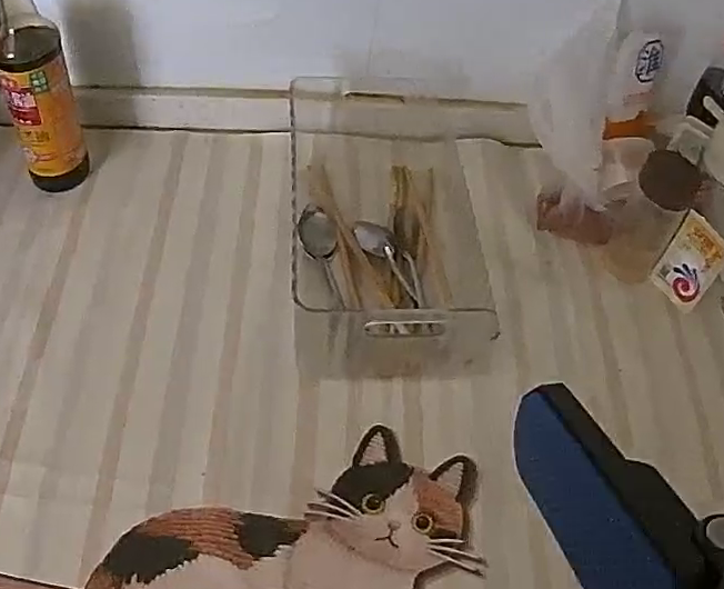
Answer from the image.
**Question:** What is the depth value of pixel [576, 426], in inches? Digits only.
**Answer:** 4.3

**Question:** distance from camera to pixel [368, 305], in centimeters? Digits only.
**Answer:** 57.9

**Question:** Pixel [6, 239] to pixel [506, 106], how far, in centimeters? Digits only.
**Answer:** 52.1

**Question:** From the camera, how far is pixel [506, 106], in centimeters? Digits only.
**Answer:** 68.9

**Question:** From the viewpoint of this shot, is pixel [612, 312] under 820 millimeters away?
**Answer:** Yes

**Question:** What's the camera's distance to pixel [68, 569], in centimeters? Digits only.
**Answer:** 41.9

